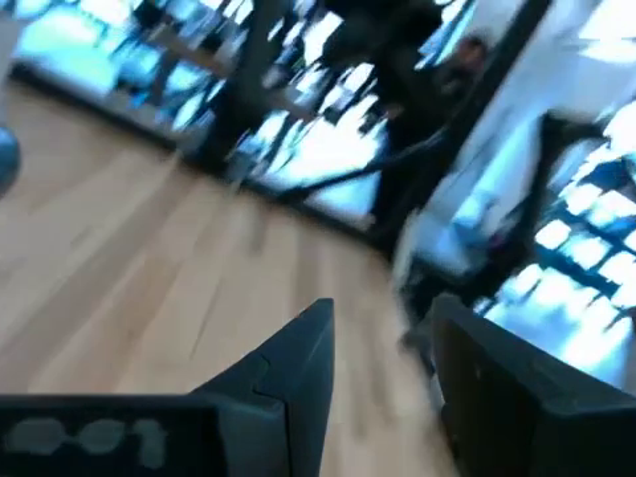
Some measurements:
Give the depth of the spot at (35, 211) relative to the camera.
Answer: ~18.0in.
Is the gap between the camera and the spot at (19, 318) smaller than 22in? Write 1 for yes and 0 for no.
Answer: 1
Depth-wise, the spot at (596, 20) or the spot at (117, 227): which comes first?
Answer: The spot at (117, 227).
I want to know how far the spot at (606, 58) is from the camera.
Answer: ~96.9in.
How far apart, point to point, are the spot at (606, 58) and the spot at (607, 259)?
Answer: ~48.0in.
Has the spot at (32, 147) got more than 10in of space between it and the camera? Write 1 for yes and 0 for no.
Answer: 1
